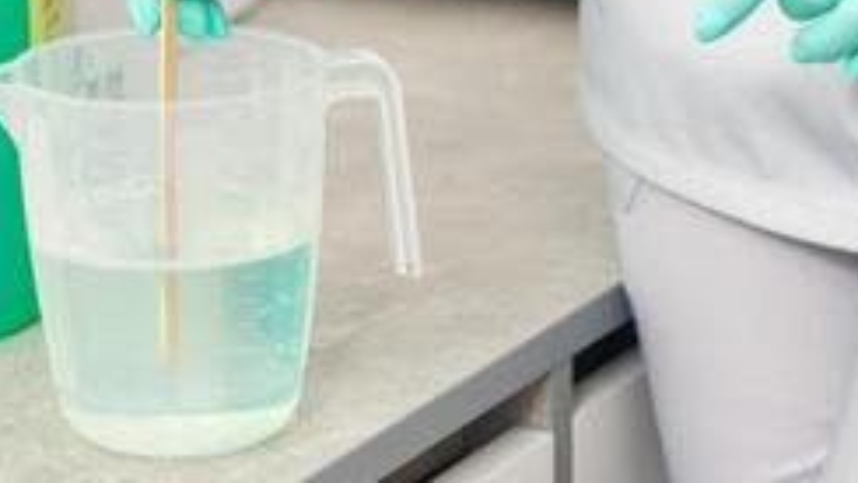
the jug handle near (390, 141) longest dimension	0.1 m
